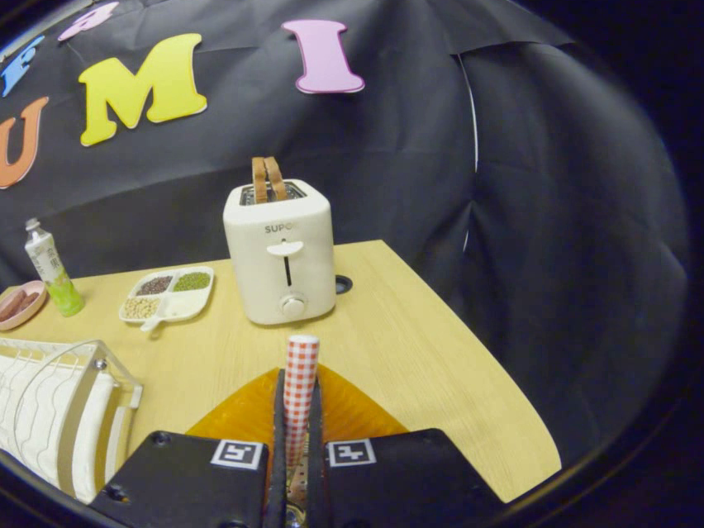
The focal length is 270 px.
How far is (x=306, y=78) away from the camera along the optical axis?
0.46 meters

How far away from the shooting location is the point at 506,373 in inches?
9.70

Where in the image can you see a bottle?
[52, 271]

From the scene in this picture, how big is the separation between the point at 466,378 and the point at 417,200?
1.837ft

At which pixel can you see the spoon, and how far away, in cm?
(300, 382), 9.7 cm

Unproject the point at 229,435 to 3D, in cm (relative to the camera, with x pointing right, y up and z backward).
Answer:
(-3.9, -7.1, -6.8)

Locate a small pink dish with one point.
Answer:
(18, 305)

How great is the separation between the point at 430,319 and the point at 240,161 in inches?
20.35

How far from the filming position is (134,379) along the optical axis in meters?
0.19

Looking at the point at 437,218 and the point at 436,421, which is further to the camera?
the point at 437,218

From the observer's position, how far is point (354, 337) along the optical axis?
0.32 m

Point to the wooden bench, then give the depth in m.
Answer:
(423, 359), 0.282 m

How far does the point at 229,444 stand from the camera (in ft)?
0.19

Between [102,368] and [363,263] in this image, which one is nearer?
[102,368]

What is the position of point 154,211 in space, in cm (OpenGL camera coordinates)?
(-45.0, 14.7, -48.1)

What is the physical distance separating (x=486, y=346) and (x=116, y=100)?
1.27 meters

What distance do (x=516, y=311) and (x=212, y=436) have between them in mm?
747

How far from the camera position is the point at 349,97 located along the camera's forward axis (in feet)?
1.69

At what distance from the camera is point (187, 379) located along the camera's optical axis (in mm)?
224

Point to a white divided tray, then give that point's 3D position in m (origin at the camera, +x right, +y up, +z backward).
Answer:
(168, 295), at (-0.295, -0.060, -0.357)

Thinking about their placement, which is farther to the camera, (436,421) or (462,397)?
(462,397)

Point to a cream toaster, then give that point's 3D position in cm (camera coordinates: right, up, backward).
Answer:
(280, 250), at (-7.3, 1.6, -26.7)

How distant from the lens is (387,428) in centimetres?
8.2
